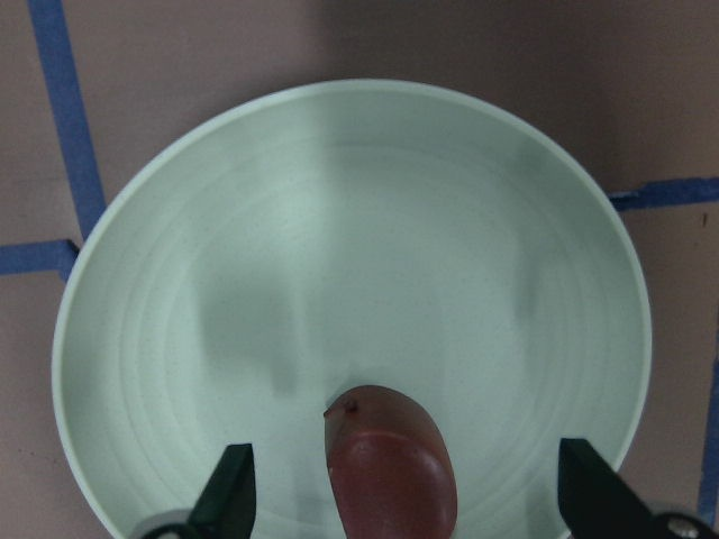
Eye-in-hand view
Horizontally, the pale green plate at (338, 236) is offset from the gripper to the left.
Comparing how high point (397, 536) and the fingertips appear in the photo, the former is lower.
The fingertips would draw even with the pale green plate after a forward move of 2.9 centimeters.
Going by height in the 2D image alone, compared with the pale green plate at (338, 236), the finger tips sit lower.
